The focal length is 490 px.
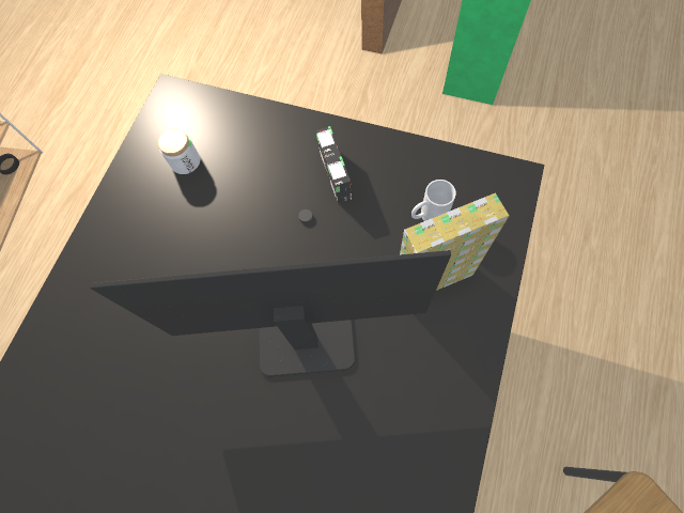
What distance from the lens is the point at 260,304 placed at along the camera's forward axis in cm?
86.2

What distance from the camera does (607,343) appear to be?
1.78 m

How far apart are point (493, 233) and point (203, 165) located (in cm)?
80.0

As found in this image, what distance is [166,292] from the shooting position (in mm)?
763

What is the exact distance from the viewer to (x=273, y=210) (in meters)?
1.27

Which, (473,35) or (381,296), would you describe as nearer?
(381,296)

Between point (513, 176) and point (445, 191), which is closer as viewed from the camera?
point (445, 191)

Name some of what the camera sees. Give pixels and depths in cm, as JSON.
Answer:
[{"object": "jar", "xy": [179, 151], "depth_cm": 123.5}, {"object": "monitor", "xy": [289, 305], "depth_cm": 88.2}, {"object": "box", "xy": [459, 236], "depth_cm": 87.3}, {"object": "mug", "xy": [438, 196], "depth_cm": 122.7}]

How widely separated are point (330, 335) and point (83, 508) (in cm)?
63.4

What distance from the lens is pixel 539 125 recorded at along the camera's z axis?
2.13 meters

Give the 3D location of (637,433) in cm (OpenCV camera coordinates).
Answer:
(100.4, 60.1, 166.9)

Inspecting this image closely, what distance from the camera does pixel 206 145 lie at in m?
1.36

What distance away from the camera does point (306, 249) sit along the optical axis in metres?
1.23

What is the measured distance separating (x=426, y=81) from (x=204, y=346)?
1.65 metres

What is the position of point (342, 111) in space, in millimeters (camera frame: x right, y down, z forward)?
(2, -652, 2210)

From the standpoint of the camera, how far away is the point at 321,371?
43.67 inches

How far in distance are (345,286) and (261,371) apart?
1.366 feet

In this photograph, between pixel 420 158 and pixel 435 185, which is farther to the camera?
pixel 420 158
